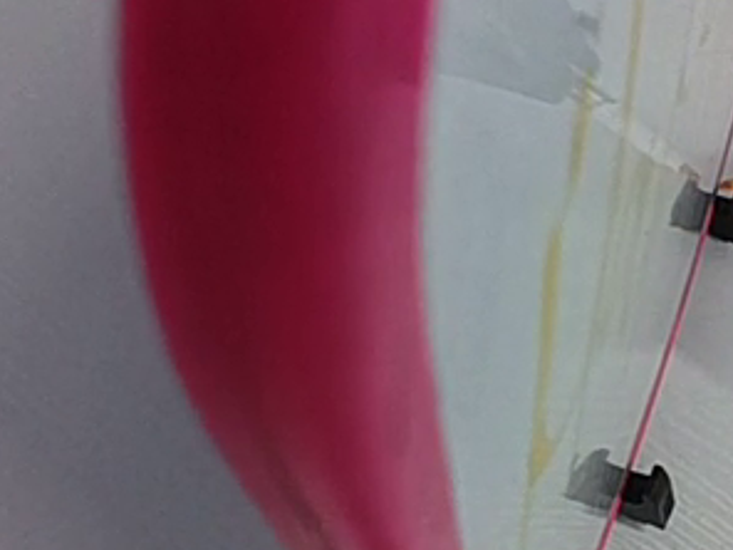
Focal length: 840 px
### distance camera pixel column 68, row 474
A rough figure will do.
29 cm

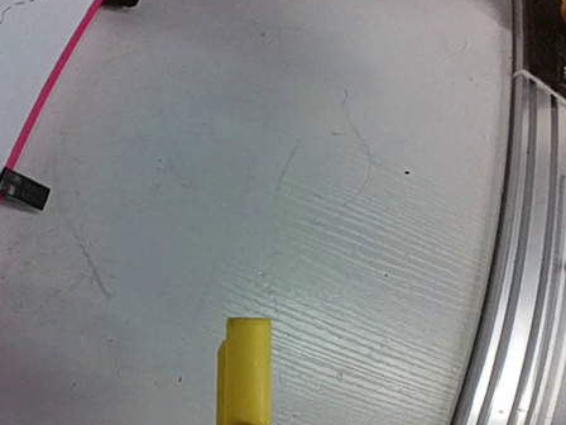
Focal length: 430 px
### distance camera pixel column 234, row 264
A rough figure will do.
24 cm

